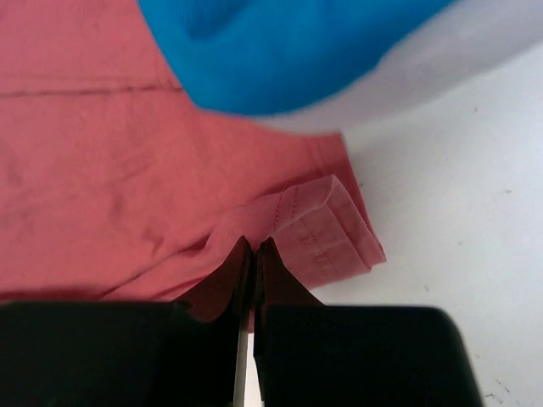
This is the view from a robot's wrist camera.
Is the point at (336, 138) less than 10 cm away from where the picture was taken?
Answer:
No
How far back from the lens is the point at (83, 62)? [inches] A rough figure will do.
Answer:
Around 7 in.
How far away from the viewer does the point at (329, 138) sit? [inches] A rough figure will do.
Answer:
It's roughly 8 in from the lens.
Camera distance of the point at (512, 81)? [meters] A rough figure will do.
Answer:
Looks like 0.17 m.
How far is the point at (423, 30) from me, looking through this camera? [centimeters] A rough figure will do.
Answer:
17 cm.
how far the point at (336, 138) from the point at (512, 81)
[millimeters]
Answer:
I get 96 mm.
